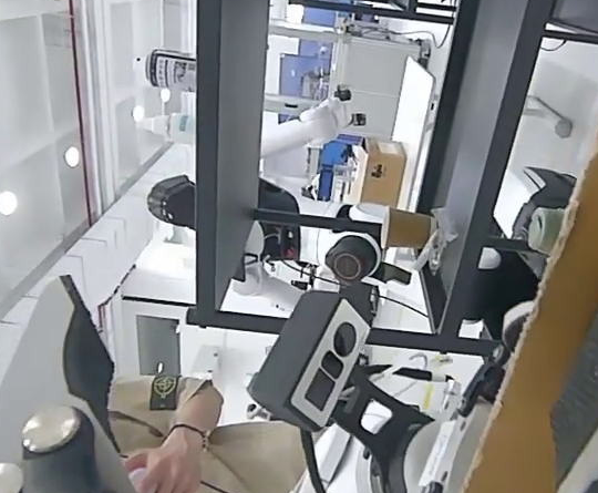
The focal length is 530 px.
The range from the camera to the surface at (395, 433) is 0.31m.
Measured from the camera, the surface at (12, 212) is 5.05m away.
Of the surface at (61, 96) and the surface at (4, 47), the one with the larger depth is the surface at (61, 96).
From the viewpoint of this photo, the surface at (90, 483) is 0.08m away.
